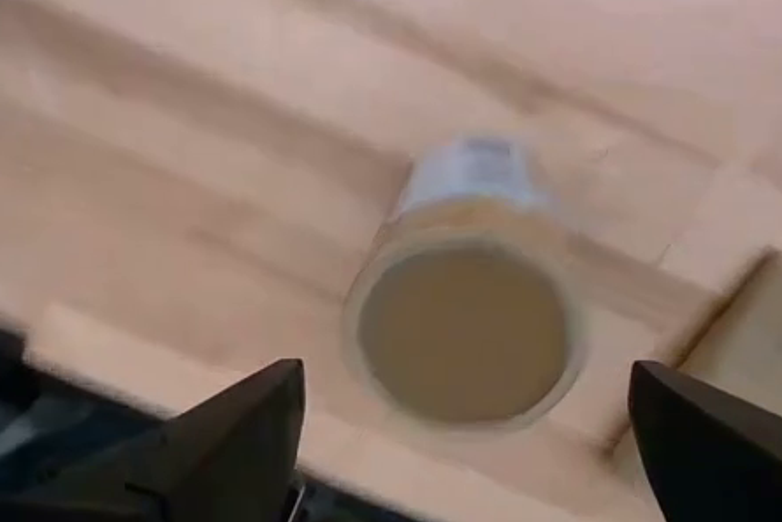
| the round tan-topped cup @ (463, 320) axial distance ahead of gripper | 2.7 centimetres |
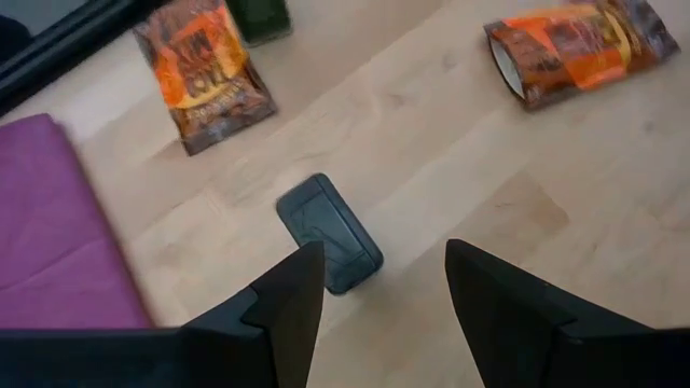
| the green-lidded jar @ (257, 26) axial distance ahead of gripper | 20.0 centimetres |
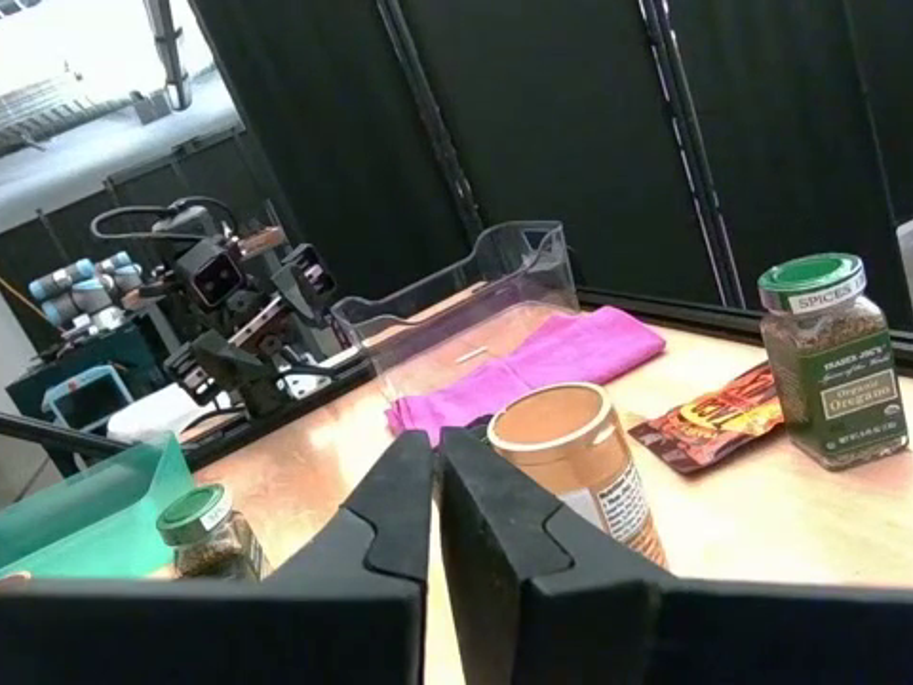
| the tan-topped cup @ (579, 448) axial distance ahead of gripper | 11.7 centimetres |
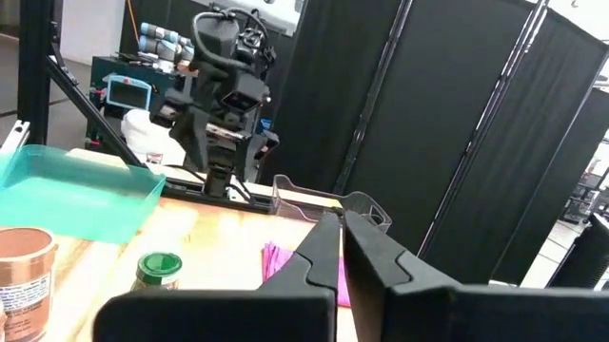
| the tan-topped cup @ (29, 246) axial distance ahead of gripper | 15.8 centimetres |
